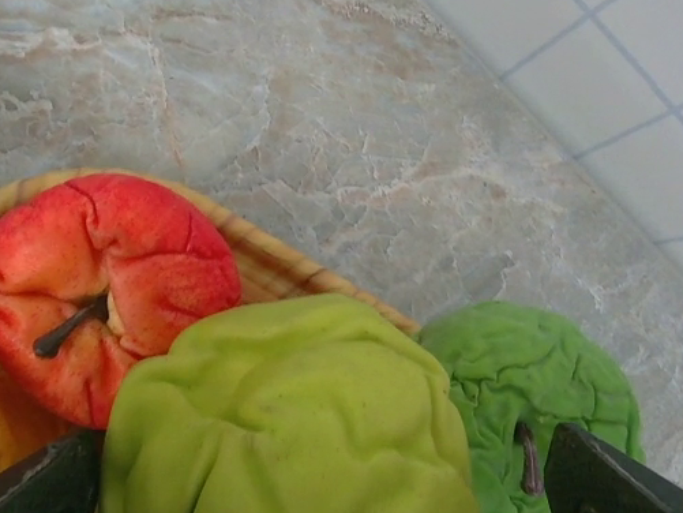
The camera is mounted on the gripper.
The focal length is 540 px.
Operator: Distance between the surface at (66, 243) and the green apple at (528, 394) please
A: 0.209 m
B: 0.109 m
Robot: B: 0.109 m
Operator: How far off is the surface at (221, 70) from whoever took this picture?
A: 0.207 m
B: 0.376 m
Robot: A: 0.207 m
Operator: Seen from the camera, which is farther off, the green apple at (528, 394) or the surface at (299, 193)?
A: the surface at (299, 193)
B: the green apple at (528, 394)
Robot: A: the surface at (299, 193)
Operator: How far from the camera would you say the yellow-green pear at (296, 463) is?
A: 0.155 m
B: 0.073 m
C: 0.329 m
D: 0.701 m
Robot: B: 0.073 m
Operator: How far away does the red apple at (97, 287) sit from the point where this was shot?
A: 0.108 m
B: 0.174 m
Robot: A: 0.108 m
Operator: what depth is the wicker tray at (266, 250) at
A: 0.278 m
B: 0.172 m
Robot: B: 0.172 m
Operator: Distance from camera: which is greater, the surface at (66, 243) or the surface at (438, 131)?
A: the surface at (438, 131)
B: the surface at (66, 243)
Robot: A: the surface at (438, 131)
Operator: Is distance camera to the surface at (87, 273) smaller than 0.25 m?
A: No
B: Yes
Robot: B: Yes
